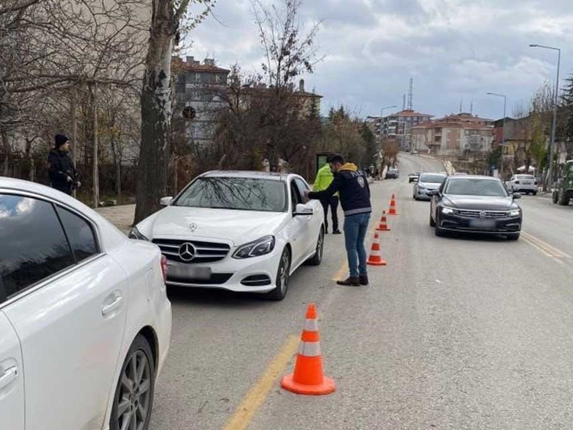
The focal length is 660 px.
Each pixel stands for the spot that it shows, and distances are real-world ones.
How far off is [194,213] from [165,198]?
3.21 feet

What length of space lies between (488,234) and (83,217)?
43.6ft

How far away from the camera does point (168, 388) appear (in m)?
4.72

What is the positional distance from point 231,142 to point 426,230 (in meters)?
9.65

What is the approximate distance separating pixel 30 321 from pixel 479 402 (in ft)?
11.3

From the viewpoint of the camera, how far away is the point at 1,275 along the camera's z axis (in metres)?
2.48

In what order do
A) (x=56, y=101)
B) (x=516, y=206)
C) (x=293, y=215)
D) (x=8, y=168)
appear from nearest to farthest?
(x=293, y=215) < (x=56, y=101) < (x=516, y=206) < (x=8, y=168)

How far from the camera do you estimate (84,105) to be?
13.5 meters

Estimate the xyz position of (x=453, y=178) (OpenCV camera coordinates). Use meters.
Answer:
(4.20, -0.92, 16.90)

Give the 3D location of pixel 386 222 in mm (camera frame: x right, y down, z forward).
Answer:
(2722, 211, 18212)

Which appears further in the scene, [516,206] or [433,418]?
[516,206]

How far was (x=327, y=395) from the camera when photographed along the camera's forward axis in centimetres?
478

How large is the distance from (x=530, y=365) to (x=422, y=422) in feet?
6.00

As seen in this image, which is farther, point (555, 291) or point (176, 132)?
point (176, 132)

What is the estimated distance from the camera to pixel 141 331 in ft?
12.0

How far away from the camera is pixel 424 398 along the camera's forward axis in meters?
4.82

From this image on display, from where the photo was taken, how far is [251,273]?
7155mm

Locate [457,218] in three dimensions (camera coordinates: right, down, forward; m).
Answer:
(3.75, 0.08, 14.75)

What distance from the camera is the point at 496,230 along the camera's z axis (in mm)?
14632

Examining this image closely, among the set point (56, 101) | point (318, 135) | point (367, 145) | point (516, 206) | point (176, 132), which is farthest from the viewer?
point (367, 145)

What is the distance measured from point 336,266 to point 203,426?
6.78m

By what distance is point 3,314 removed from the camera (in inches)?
93.4

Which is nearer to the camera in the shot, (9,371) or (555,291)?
(9,371)
